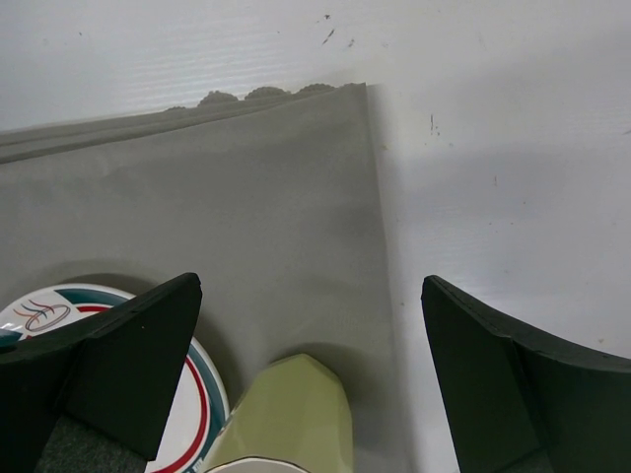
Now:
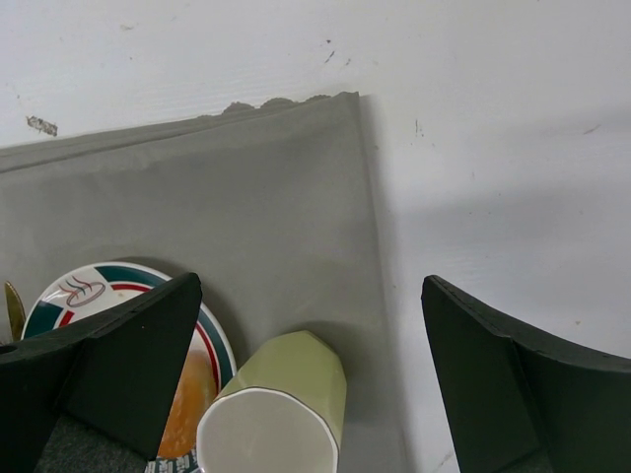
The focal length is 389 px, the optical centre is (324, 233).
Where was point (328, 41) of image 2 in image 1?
[327, 17]
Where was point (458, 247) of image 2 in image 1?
[475, 261]
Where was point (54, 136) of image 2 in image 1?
out of view
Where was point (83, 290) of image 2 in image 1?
[44, 313]
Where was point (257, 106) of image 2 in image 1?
[241, 97]
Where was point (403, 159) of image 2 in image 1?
[416, 161]
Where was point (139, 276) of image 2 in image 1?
[107, 298]
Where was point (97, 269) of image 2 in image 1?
[57, 292]
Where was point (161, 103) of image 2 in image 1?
[122, 92]
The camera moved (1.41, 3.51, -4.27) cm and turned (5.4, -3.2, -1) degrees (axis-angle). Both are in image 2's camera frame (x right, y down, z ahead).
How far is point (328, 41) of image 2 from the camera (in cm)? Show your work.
Same point in image 1: (327, 17)
Lens distortion: small
With the camera's turn undone = (327, 17) rotated by (-5.4, 3.2, 1) degrees = (351, 63)
Disparity in x = 351 - 328 = 23 px
Pixels from centre = 351 - 324 = 27 px
Depth = (focal length × move right - pixels from centre × move ahead) / disparity = (389 × 1.41 - 27 × (-4.27)) / 23 = (548.49 - (-115.29)) / 23 = 663.78 / 23 = 28.9 cm
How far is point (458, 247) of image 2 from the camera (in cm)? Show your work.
Same point in image 1: (475, 261)
Lens distortion: small
With the camera's turn undone = (475, 261) rotated by (-5.4, 3.2, 1) degrees = (502, 302)
Disparity in y = 302 - 247 = 55 px
Pixels from centre = 302 - 233 = 69 px
Depth = (focal length × move down - pixels from centre × move ahead) / disparity = (389 × 3.51 - 69 × (-4.27)) / 55 = (1365.39 - (-294.63)) / 55 = 1660.02 / 55 = 30.2 cm
